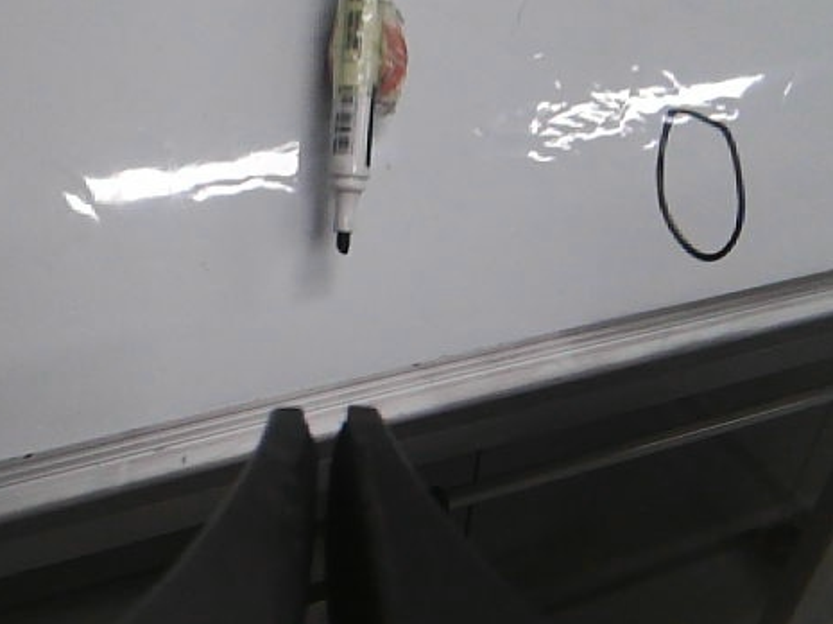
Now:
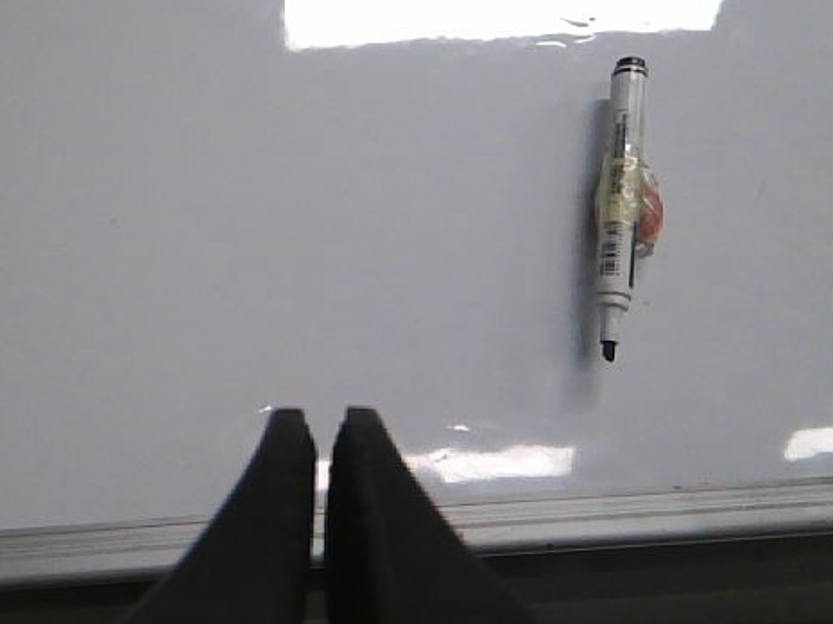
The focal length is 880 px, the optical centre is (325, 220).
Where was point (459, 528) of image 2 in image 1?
[182, 452]
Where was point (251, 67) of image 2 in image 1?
out of view
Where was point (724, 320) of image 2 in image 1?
[470, 176]
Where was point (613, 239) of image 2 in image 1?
[348, 108]
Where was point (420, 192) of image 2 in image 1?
[110, 51]
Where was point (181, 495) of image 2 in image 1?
out of view
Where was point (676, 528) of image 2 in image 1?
[413, 410]
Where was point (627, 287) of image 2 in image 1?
[364, 166]
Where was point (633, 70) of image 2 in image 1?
out of view
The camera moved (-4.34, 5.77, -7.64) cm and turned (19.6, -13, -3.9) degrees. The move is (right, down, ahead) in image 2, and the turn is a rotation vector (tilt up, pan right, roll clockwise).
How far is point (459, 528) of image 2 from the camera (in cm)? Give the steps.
Same point in image 1: (182, 452)
Lens distortion: small
With the camera's turn undone = (182, 452) rotated by (-19.6, 13, 3.9) degrees = (349, 811)
Shift in y = 811 − 528 = 283 px
Pixels from centre = 811 − 220 = 591 px
Depth = (focal length × move down − pixels from centre × move ahead) ÷ shift = (880 × 5.77 − 591 × (-7.64)) ÷ 283 = (5077.6 − (-4515.24)) ÷ 283 = 9592.84 ÷ 283 = 33.9 cm
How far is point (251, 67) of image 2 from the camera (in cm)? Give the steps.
Same point in image 1: out of view, so can't triangulate
Depth ≈ 39.8 cm
